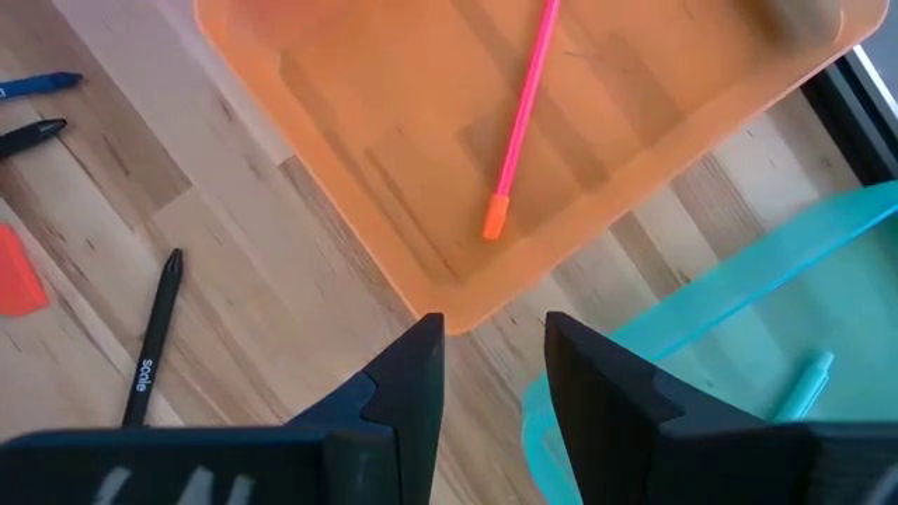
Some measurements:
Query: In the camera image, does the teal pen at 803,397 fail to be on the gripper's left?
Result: yes
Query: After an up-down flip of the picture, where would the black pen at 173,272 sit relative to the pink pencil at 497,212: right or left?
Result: left
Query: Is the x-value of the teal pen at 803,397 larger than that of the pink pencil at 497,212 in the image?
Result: yes
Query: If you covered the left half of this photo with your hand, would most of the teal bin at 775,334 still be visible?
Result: yes
